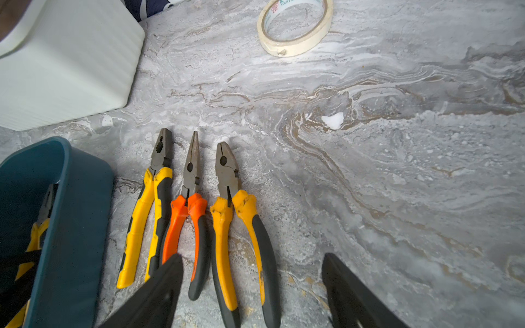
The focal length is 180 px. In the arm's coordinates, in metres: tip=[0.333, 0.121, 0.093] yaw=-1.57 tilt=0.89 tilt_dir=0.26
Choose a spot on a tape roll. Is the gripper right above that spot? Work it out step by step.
Tape roll: at (290, 48)
Going straight down, the gripper lands at: (282, 255)
Gap right in the image ≈ 0.023 m
Gap up in the image ≈ 0.217 m
Image right, in the arm's axes = (cos(yaw), sin(yaw)) = (cos(-1.57), sin(-1.57)) = (0.001, -1.000)
Image up, in the arm's axes = (-sin(yaw), cos(yaw)) = (1.000, 0.001)
Move = gap right × image right + gap up × image up = 0.023 × (0.001, -1.000) + 0.217 × (1.000, 0.001) = (0.217, -0.023) m
New position = tip + move = (0.333, 0.121) + (0.217, -0.023) = (0.550, 0.098) m
Distance to move = √(0.217² + (-0.023)²) = 0.218 m
Lined up (within 0.02 m)? 0.218 ≥ 0.02, so no
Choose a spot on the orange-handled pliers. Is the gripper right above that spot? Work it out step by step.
Orange-handled pliers: at (190, 204)
Going straight down, the gripper lands at: (282, 255)
Gap right in the image ≈ -0.091 m
Gap up in the image ≈ 0.043 m
Image right, in the arm's axes = (cos(yaw), sin(yaw)) = (cos(-1.57), sin(-1.57)) = (0.001, -1.000)
Image up, in the arm's axes = (-sin(yaw), cos(yaw)) = (1.000, 0.001)
Move = gap right × image right + gap up × image up = -0.091 × (0.001, -1.000) + 0.043 × (1.000, 0.001) = (0.043, 0.091) m
New position = tip + move = (0.333, 0.121) + (0.043, 0.091) = (0.376, 0.212) m
Distance to move = √(0.043² + 0.091²) = 0.101 m
Lined up (within 0.02 m)? 0.101 ≥ 0.02, so no
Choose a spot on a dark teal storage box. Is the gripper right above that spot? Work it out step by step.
Dark teal storage box: at (63, 304)
Going straight down, the gripper lands at: (282, 255)
Gap right in the image ≈ -0.211 m
Gap up in the image ≈ -0.046 m
Image right, in the arm's axes = (cos(yaw), sin(yaw)) = (cos(-1.57), sin(-1.57)) = (0.001, -1.000)
Image up, in the arm's axes = (-sin(yaw), cos(yaw)) = (1.000, 0.001)
Move = gap right × image right + gap up × image up = -0.211 × (0.001, -1.000) + (-0.046) × (1.000, 0.001) = (-0.046, 0.211) m
New position = tip + move = (0.333, 0.121) + (-0.046, 0.211) = (0.287, 0.332) m
Distance to move = √((-0.046)² + 0.211²) = 0.216 m
Lined up (within 0.02 m)? 0.216 ≥ 0.02, so no
